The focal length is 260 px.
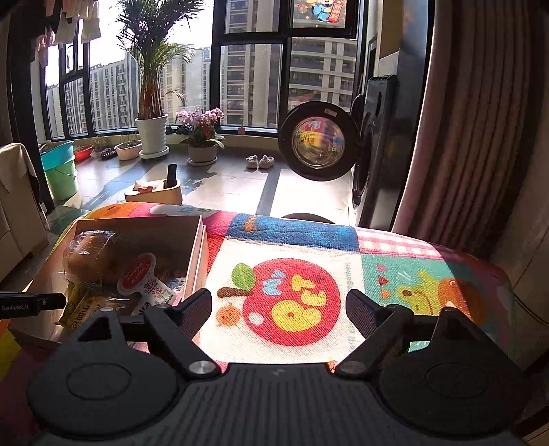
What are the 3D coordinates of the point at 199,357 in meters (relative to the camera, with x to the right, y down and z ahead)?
(-0.021, 0.034, 0.061)

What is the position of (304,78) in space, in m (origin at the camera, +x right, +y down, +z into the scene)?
(0.232, -1.395, 2.025)

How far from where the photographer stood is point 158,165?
212.2 cm

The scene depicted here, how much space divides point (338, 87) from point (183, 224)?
225.0 centimetres

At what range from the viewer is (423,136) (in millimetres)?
451

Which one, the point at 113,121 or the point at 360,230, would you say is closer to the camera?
the point at 360,230

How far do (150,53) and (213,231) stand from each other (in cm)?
240.5

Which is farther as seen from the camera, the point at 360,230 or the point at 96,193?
the point at 96,193

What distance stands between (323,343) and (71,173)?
2276mm

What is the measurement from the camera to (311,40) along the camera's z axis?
180.4 cm

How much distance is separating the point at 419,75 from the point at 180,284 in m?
0.702

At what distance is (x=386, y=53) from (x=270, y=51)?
1.247m

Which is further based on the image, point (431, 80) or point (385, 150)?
point (385, 150)

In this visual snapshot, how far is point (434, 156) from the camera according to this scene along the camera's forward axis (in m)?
0.472

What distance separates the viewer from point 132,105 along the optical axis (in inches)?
95.68

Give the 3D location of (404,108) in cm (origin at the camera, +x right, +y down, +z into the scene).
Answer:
(38.2, -37.3, 64.3)

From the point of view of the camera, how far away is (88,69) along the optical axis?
7.011 ft

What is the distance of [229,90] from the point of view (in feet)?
7.225

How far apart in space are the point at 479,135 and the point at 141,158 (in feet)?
8.875

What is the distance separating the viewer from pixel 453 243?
54.9 cm

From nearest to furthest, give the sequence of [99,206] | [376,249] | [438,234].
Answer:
[376,249], [438,234], [99,206]

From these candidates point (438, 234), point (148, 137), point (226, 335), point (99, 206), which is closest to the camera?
point (226, 335)

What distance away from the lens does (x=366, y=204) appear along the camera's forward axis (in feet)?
3.411
